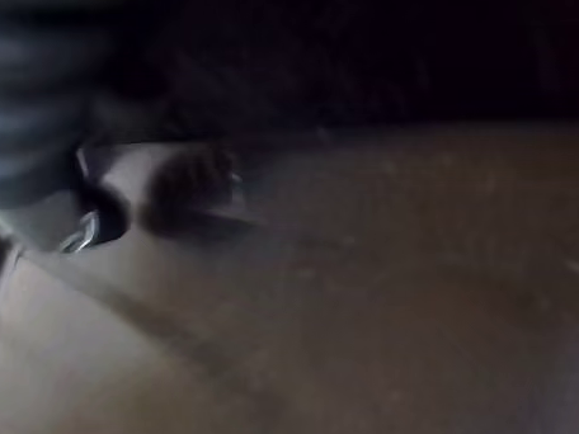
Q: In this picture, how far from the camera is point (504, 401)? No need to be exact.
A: 7 cm
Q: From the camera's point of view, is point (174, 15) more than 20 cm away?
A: no
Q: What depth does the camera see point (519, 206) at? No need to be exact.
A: 8 cm
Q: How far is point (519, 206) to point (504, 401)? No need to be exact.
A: 3 cm
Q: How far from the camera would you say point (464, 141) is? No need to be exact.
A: 8 cm
